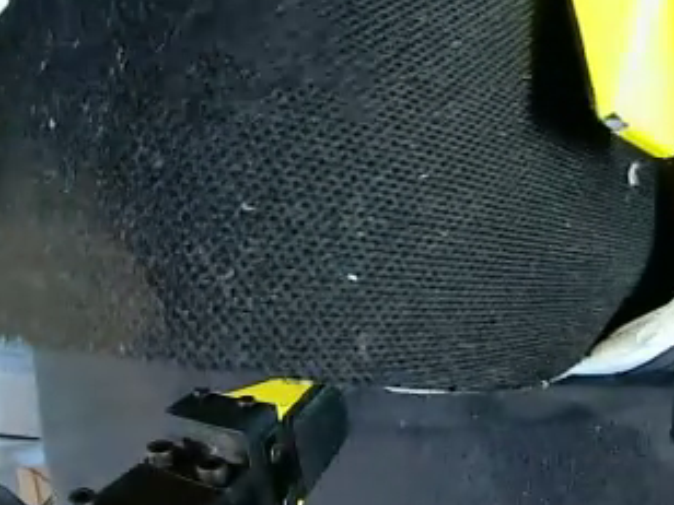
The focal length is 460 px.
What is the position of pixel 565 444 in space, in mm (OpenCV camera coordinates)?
(86, 82, 161)

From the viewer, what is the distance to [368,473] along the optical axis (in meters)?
0.185

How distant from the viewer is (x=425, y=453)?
179 millimetres

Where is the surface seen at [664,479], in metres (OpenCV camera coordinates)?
(0.125, 0.103, 0.141)

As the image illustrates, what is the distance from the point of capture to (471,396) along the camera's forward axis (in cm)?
17.9

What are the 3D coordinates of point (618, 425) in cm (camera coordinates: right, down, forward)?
(10.8, 7.6, 15.5)

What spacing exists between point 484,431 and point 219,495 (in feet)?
0.453

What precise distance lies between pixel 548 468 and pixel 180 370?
18.1 cm

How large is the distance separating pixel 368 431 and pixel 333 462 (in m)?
0.022

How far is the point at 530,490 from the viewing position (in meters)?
0.161

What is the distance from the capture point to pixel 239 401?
0.300 ft

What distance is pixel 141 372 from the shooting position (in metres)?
0.237

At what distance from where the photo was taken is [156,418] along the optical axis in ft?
0.747

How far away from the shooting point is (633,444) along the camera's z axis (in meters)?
0.150

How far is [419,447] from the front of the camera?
0.595 feet
